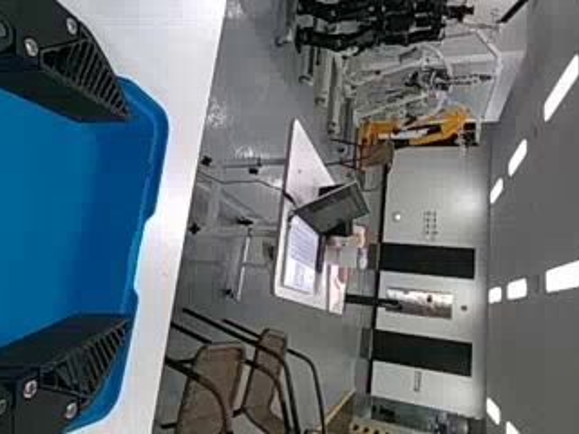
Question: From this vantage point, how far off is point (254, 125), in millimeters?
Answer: Point (254, 125) sits about 2749 mm away.

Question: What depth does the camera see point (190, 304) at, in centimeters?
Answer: Its depth is about 204.8 cm.

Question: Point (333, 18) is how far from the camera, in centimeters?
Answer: Around 308.4 cm.

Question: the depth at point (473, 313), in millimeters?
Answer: I'd estimate 8115 mm.

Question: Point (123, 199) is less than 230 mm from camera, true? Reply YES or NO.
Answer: NO

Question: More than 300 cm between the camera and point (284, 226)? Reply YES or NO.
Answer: NO

